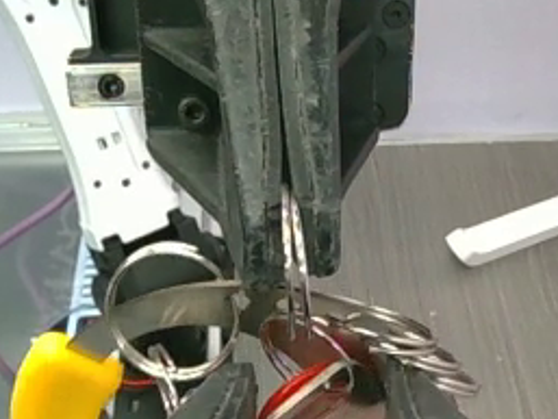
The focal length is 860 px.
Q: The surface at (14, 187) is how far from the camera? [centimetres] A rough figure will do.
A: 84
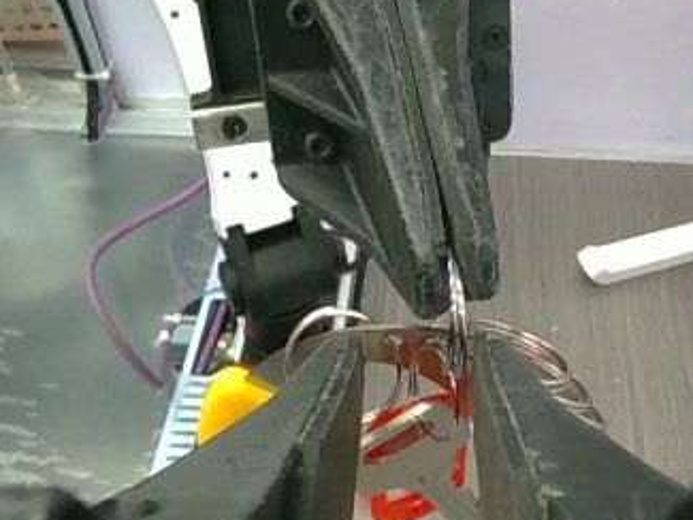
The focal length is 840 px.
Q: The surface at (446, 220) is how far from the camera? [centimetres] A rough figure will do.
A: 14
